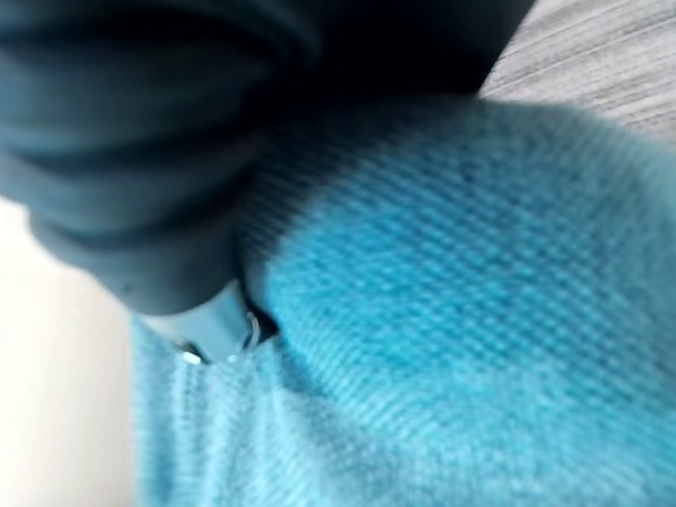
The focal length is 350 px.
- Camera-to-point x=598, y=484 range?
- 73 millimetres.
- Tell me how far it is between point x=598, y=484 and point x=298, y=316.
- 76 millimetres.
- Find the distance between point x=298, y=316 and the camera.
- 94 millimetres.
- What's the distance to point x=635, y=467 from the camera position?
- 71 millimetres.
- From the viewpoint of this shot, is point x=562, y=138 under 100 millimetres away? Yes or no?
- Yes.
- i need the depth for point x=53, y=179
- 65 millimetres.
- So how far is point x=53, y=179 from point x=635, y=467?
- 128 millimetres.
